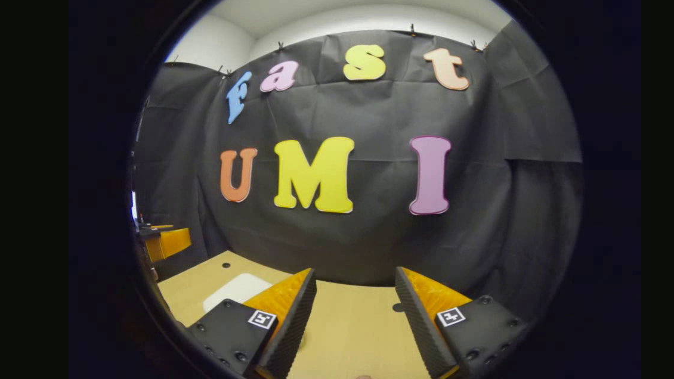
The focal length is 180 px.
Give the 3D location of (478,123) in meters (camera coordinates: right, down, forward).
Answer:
(0.557, -0.322, 0.496)

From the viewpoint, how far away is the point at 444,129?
54.2 cm

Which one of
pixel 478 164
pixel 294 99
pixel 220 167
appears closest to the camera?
pixel 478 164

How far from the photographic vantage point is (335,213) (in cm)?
66.5

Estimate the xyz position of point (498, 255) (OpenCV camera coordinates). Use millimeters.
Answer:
(727, 334, 496)

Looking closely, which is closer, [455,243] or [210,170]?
[455,243]

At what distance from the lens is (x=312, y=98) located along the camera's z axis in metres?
0.656

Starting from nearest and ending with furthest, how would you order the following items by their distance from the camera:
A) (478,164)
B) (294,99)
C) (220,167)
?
1. (478,164)
2. (294,99)
3. (220,167)

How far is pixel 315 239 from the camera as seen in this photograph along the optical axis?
694mm

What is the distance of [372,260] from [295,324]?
64.1 cm

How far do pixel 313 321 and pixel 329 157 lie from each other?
64.8 centimetres

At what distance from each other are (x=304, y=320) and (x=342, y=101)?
28.94 inches

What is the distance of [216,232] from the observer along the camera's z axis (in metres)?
0.880

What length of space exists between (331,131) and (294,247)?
553 millimetres

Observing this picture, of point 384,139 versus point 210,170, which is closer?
point 384,139

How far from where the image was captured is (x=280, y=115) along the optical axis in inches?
27.51

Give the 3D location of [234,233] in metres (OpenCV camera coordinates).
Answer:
(-0.567, 0.260, 0.825)

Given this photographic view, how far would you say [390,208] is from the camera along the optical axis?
0.614 m

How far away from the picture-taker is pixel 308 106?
2.176ft

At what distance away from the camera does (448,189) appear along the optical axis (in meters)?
0.558

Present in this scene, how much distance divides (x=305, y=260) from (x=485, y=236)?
0.789m

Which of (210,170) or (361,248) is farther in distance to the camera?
(210,170)

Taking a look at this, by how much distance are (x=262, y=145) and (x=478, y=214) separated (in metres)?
0.961
